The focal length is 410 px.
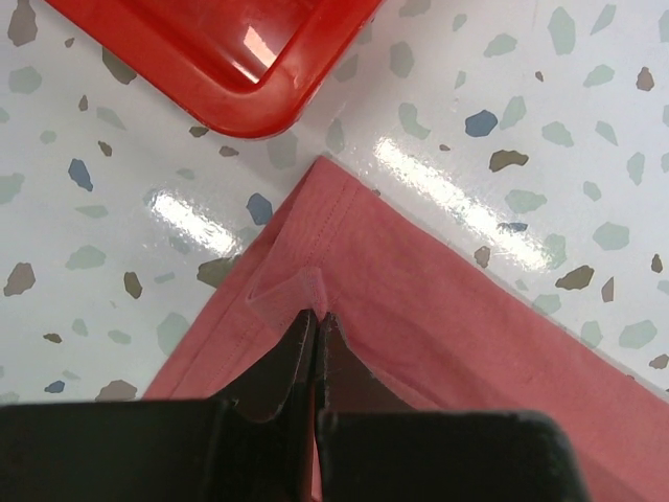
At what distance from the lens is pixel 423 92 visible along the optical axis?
0.191 meters

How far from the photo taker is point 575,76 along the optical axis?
19.2 centimetres

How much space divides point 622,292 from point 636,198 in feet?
0.163

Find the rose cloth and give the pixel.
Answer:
(314, 298)

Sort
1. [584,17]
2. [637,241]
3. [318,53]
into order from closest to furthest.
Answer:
[318,53] < [584,17] < [637,241]

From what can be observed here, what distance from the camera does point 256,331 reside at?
20.7 centimetres

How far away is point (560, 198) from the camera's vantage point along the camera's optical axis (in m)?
0.203

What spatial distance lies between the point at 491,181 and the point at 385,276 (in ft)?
0.231

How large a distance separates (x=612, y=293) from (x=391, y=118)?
14.8 cm

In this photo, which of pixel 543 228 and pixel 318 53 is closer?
pixel 318 53

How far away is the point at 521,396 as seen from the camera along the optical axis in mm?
217

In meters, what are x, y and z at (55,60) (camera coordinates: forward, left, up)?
(0.182, 0.129, 0.088)

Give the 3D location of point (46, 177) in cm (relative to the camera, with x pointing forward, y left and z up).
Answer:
(19.2, 14.0, 3.7)

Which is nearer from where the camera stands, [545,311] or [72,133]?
[72,133]

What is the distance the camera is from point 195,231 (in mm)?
200

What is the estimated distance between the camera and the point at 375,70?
18.9cm

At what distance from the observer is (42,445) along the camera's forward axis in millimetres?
31

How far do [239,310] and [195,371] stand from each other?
0.135ft
